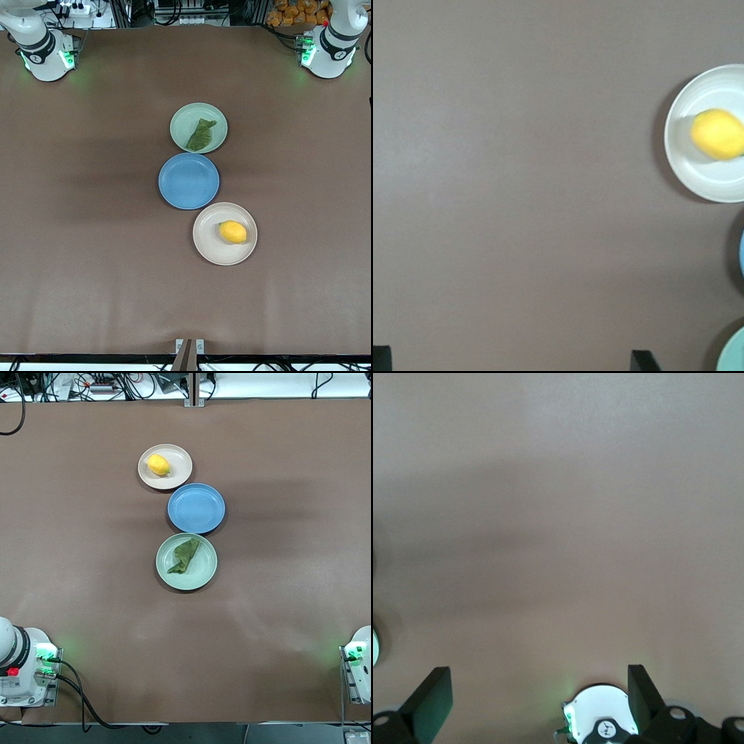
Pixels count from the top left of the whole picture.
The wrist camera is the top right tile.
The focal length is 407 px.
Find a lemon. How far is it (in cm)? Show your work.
Position in the image: (718, 134)
Edges: (698, 114), (739, 155)
Span in pixels = √((739 − 698)² + (155 − 114)²) = 58 px
True span ≈ 8.0 cm
Distance = focal length × true span ÷ span in pixels = 407 × 8.0 ÷ 58 = 56.1 cm
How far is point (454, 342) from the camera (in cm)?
63.7
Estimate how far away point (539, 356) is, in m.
0.640
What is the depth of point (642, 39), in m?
0.596
